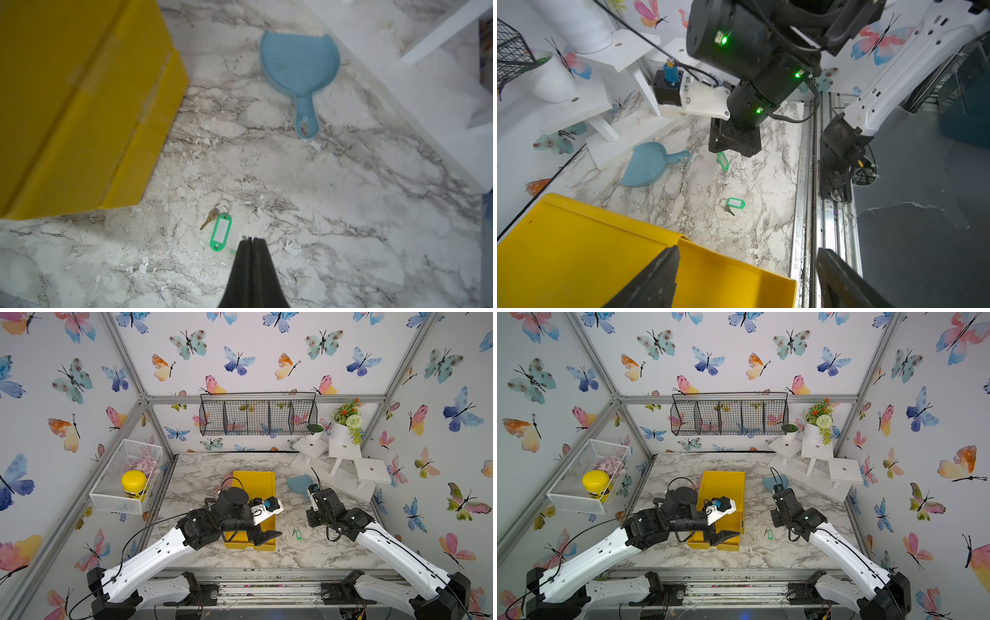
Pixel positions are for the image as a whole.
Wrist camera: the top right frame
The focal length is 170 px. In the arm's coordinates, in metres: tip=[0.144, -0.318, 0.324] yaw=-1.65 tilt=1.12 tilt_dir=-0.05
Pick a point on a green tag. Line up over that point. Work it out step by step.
Green tag: pixel (723, 161)
Where the gripper would land: (756, 285)
Offset right in the image ≈ -0.064 m
Offset up in the image ≈ 0.211 m
Image right, in the arm's axes = (cos(yaw), sin(yaw)) = (cos(-1.65), sin(-1.65)) = (-0.079, -0.997)
Image up, in the arm's axes = (-sin(yaw), cos(yaw)) = (0.997, -0.079)
Move = offset right × image right + offset up × image up = -0.064 × (-0.079, -0.997) + 0.211 × (0.997, -0.079) = (0.215, 0.047) m
Target = tip + move = (0.144, -0.318) + (0.215, 0.047) = (0.359, -0.271) m
Length of the move = √(0.215² + 0.047²) = 0.220 m
Lined up to begin with (within 0.02 m)? 0.220 ≥ 0.02, so no
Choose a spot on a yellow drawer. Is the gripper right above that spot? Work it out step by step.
Yellow drawer: pixel (590, 252)
Where the gripper would land: (756, 285)
Offset right in the image ≈ -0.175 m
Offset up in the image ≈ 0.019 m
Image right, in the arm's axes = (cos(yaw), sin(yaw)) = (cos(-1.65), sin(-1.65)) = (-0.079, -0.997)
Image up, in the arm's axes = (-sin(yaw), cos(yaw)) = (0.997, -0.079)
Move = offset right × image right + offset up × image up = -0.175 × (-0.079, -0.997) + 0.019 × (0.997, -0.079) = (0.033, 0.173) m
Target = tip + move = (0.144, -0.318) + (0.033, 0.173) = (0.177, -0.145) m
Length of the move = √(0.033² + 0.173²) = 0.176 m
Lined up (within 0.02 m)? 0.176 ≥ 0.02, so no
